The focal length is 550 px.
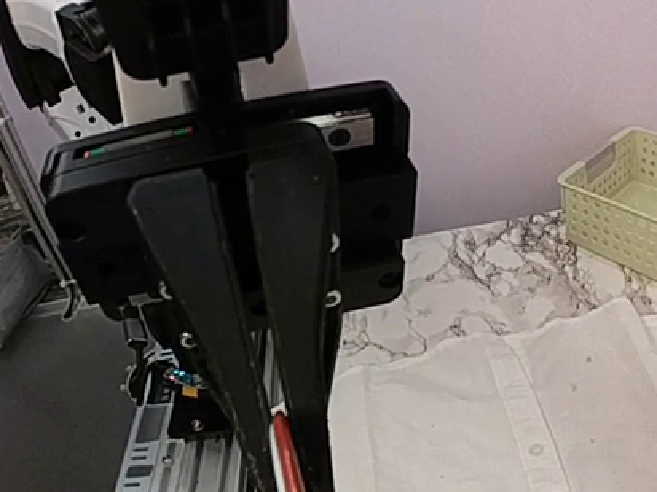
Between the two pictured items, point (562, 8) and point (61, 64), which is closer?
point (61, 64)

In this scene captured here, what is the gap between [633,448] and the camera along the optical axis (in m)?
0.38

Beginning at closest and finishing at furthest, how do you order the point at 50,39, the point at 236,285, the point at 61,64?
the point at 236,285
the point at 50,39
the point at 61,64

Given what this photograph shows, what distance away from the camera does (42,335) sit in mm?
706

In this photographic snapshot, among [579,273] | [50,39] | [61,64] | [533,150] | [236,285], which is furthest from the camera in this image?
[533,150]

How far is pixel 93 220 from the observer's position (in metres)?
0.12

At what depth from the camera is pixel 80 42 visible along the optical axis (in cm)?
23.6

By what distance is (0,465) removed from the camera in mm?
505

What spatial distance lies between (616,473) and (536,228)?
361 mm

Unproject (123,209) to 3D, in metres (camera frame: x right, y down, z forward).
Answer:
(-0.049, -0.009, 0.124)

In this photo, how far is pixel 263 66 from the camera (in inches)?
5.54

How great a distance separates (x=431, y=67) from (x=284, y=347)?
1.932 ft

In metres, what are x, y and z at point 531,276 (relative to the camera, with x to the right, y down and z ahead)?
(0.230, 0.033, 0.587)

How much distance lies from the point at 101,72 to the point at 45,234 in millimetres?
587

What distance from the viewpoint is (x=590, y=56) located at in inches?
24.25

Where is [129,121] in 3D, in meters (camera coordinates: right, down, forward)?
(-0.055, -0.035, 0.143)

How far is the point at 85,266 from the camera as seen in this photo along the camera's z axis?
13.5 centimetres

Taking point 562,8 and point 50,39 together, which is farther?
point 562,8

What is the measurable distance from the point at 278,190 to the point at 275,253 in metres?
0.01

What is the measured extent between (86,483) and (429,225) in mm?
542

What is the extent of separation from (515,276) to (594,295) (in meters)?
0.09

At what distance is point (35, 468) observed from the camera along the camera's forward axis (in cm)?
49.7

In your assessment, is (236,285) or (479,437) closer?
(236,285)
